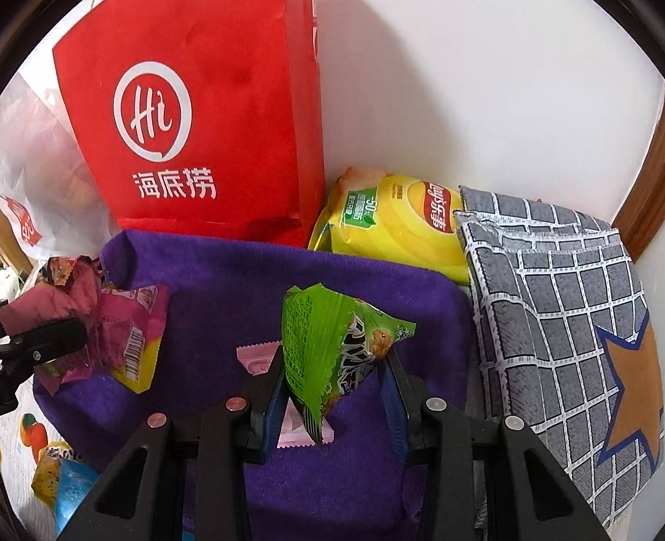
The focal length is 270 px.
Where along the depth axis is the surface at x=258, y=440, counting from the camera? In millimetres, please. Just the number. 64
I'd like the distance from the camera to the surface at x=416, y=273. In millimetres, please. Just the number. 192
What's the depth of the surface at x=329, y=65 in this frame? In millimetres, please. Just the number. 197
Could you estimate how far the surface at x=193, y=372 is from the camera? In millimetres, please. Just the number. 170
